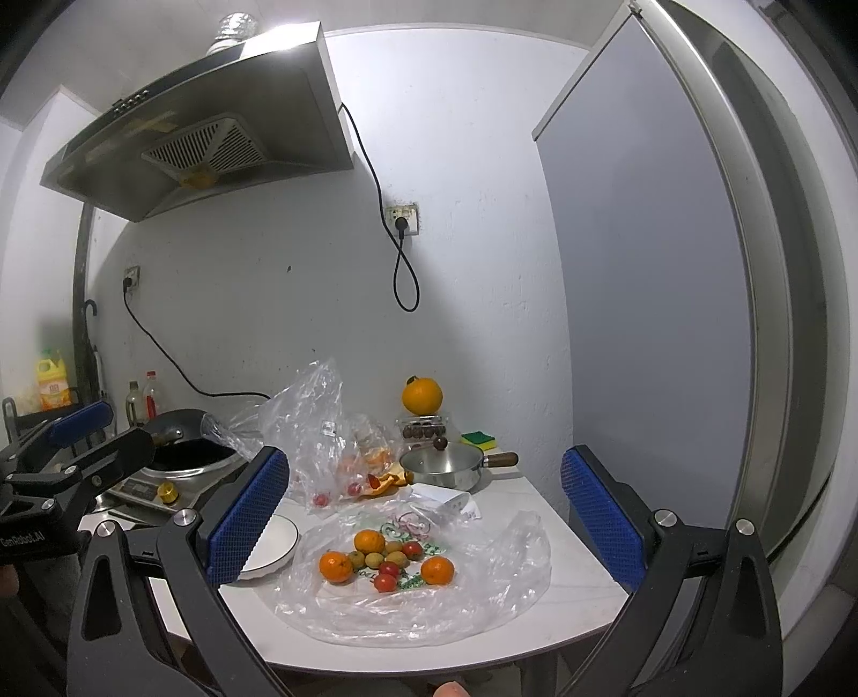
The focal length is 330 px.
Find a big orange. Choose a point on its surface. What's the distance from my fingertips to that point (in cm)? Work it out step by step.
Where the fingertips would meet: at (427, 441), depth ~ 12.9 cm
Big orange: at (422, 395), depth ~ 76.2 cm
Ahead = object depth - fingertip depth = 76.2 - 12.9 = 63.3 cm
Right of the fingertips ~ -0.5 cm
Down from the fingertips ~ 6.9 cm
Total distance = sqrt(ahead**2 + right**2 + down**2) = sqrt(63.3**2 + (-0.5)**2 + 6.9**2) = 63.7 cm
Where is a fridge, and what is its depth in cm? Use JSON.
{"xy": [671, 322], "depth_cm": 38.2}
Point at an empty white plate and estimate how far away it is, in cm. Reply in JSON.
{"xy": [274, 542], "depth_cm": 42.3}
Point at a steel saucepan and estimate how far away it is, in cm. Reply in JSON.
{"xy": [445, 467], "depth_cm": 62.0}
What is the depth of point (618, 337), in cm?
52.1
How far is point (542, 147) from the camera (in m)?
0.653
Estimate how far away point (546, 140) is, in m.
0.626
